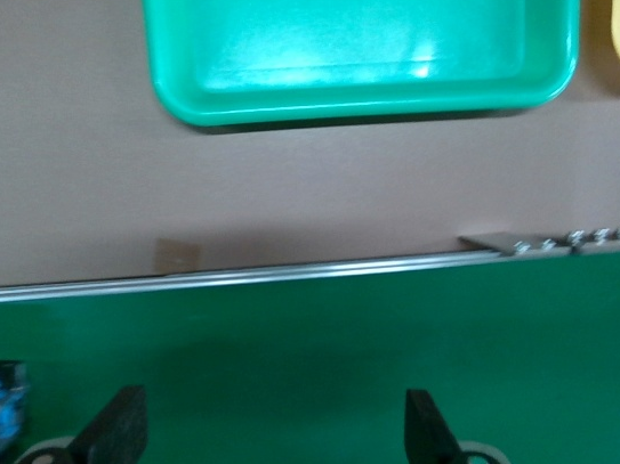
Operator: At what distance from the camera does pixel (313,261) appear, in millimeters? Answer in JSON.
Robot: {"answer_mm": 297}
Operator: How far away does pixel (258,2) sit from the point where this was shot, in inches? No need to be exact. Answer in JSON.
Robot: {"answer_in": 11}
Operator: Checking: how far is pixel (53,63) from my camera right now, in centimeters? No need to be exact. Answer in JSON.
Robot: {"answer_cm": 27}
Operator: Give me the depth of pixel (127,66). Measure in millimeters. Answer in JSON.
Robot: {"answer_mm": 273}
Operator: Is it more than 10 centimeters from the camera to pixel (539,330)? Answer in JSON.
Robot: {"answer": true}
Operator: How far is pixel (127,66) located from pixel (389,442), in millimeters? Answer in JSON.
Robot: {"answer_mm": 271}
